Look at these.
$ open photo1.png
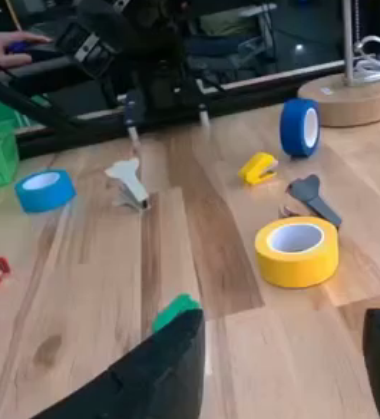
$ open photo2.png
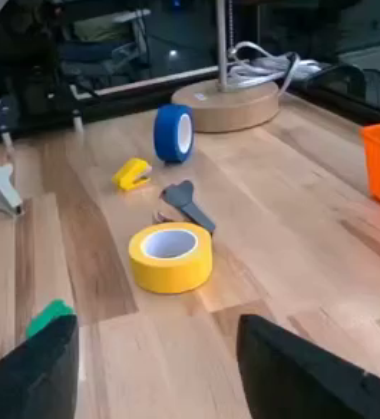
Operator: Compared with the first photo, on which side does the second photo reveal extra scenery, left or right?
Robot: Right.
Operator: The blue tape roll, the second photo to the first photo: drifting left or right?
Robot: Right.
